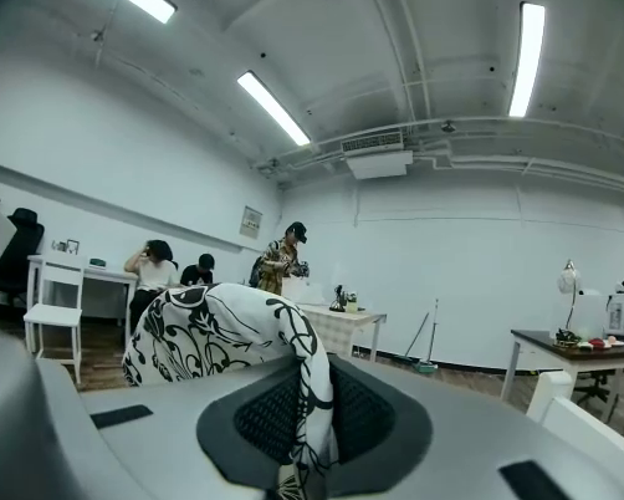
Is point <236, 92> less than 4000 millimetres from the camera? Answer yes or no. Yes.
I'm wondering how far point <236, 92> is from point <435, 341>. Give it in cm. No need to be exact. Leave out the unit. 445
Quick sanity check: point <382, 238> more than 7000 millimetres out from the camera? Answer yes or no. No.
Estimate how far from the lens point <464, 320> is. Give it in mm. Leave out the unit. 1955
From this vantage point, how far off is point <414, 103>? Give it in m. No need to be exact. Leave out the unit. 2.07
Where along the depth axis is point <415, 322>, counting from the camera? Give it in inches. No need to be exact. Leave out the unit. 91
